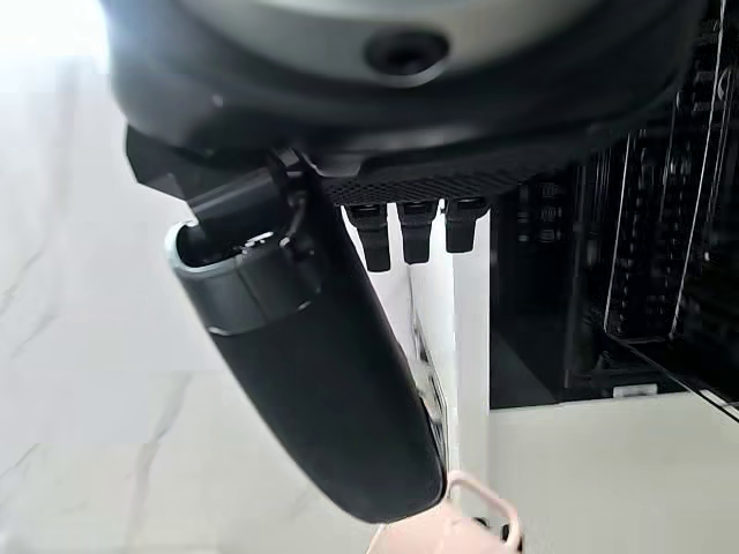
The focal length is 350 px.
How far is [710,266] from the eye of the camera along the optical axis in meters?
0.399

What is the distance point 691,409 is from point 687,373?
0.062 m

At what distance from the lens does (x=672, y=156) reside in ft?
1.202

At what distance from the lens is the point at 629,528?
0.515 meters

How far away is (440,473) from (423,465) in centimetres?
1.6

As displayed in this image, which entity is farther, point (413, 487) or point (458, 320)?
point (458, 320)

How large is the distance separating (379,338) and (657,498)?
65.0cm

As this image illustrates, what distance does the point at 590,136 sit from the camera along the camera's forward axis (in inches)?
2.16

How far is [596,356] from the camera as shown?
43.6 centimetres

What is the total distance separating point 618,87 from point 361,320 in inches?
2.28

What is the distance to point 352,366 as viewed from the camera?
7.7cm

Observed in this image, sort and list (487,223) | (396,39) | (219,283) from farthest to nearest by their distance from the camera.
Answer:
(487,223), (219,283), (396,39)

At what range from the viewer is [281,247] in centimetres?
6.3

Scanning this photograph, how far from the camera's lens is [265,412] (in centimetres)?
8.3

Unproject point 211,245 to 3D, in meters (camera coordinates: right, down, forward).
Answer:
(-0.029, -0.009, 0.065)

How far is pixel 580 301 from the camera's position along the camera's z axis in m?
0.413

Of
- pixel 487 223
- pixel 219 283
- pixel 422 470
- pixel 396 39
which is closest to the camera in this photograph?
pixel 396 39

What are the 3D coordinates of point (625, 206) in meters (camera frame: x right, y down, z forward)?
(0.284, -0.095, 0.383)

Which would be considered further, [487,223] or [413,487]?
[487,223]

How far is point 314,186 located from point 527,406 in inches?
18.91

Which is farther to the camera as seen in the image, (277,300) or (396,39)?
(277,300)

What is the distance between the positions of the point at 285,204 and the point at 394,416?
0.058 m

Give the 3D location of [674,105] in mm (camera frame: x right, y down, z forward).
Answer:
(313, -190, 350)
